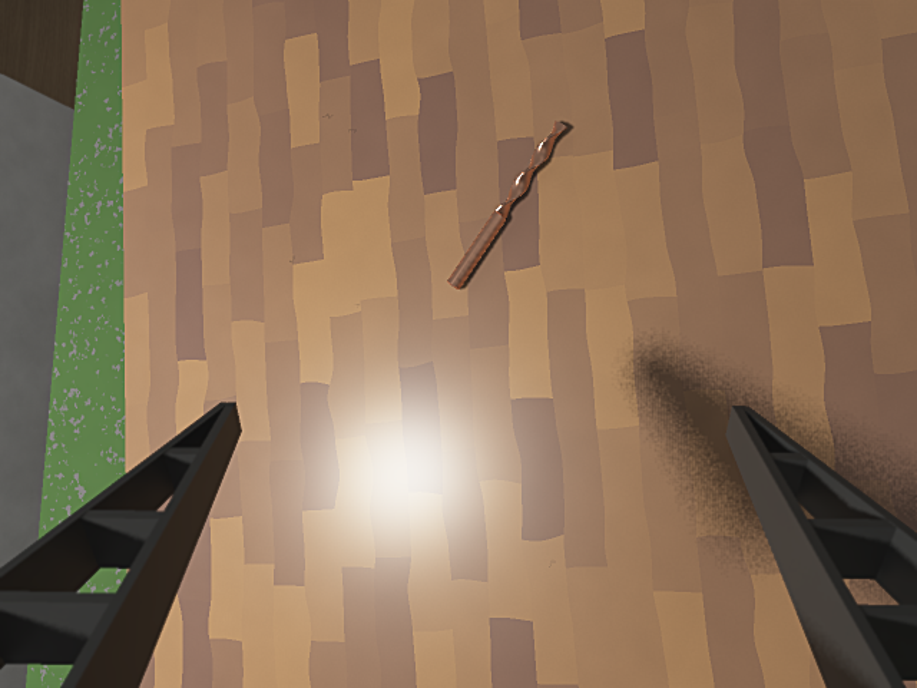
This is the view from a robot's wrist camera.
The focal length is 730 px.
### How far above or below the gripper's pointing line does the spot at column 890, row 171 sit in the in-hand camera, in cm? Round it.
up by 2 cm

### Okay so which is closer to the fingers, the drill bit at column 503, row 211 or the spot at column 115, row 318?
the drill bit at column 503, row 211

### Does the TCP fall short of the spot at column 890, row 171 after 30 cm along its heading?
no

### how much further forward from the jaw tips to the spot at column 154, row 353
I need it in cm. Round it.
15 cm

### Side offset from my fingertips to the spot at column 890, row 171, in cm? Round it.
right by 14 cm

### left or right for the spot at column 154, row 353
left

